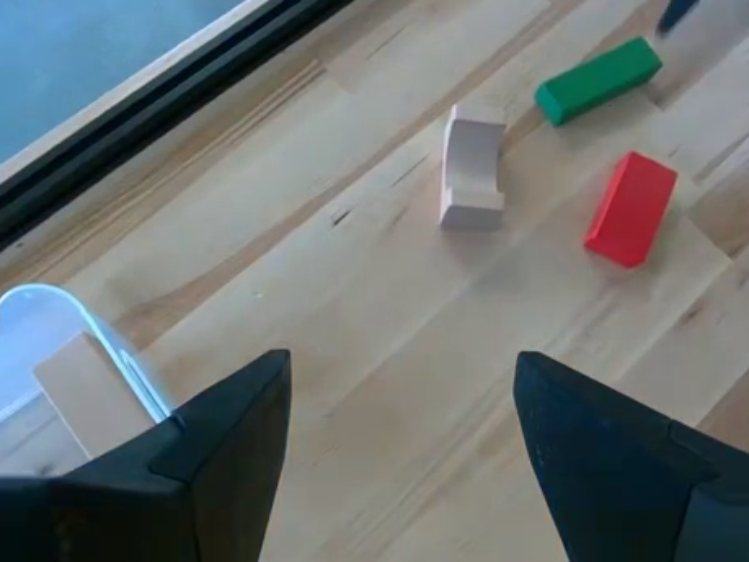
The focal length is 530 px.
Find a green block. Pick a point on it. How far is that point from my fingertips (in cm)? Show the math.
Where the fingertips would meet: pixel (413, 378), depth ≈ 11.0 cm
Green block: pixel (627, 66), depth ≈ 32.0 cm
Ahead = object depth - fingertip depth = 32.0 - 11.0 = 21.0 cm
Right of the fingertips ≈ 15.0 cm
Down from the fingertips ≈ -15.3 cm
Straight-line distance = sqrt(ahead^2 + right^2 + down^2) = sqrt(21.0^2 + 15.0^2 + (-15.3)^2) = 30.0 cm
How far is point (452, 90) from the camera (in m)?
0.33
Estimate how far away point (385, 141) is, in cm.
31.6
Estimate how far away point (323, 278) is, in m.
0.29
